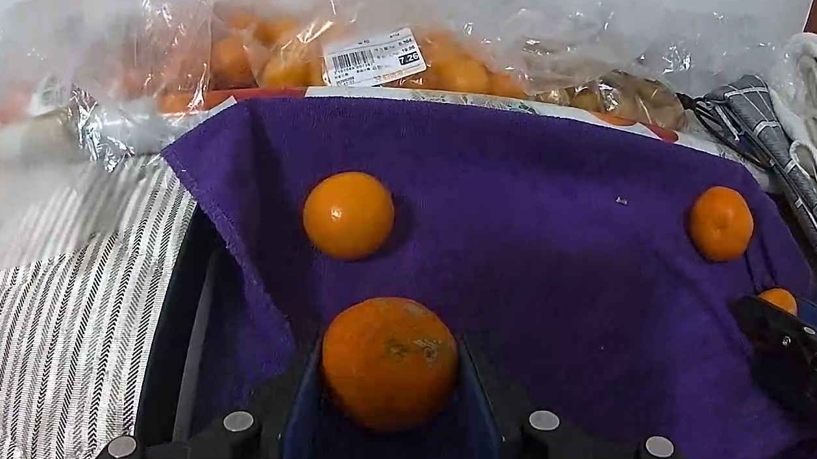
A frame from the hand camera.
(1) Which horizontal direction does the large orange seen at column 387, row 356 take toward the purple cloth seen at column 542, row 236 in this image, right or left?
Solution: right
(2) With respect to the purple cloth seen at column 542, row 236, where is the large orange seen at column 387, row 356 in depth from the camera: closer or farther?
Solution: closer
(3) Is the width of the large orange seen at column 387, row 356 over 7 centimeters? True or false?
Solution: false
